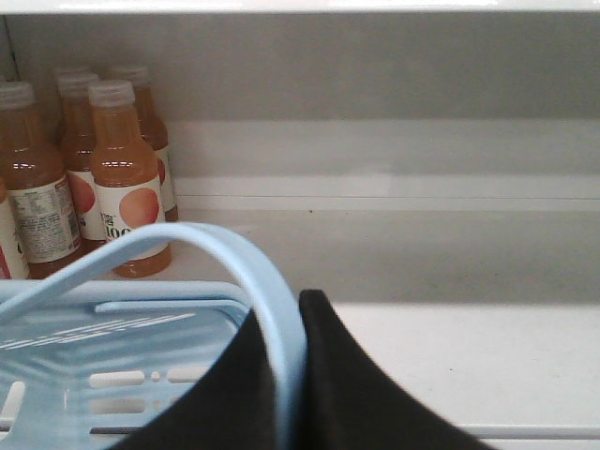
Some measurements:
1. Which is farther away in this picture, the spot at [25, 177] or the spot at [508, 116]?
Looks like the spot at [508, 116].
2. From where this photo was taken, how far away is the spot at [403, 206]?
Looks like 648mm.
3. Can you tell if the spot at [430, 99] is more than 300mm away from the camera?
yes
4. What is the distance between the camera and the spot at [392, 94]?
Estimated at 583mm.
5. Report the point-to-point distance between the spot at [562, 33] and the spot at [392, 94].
roughly 204mm
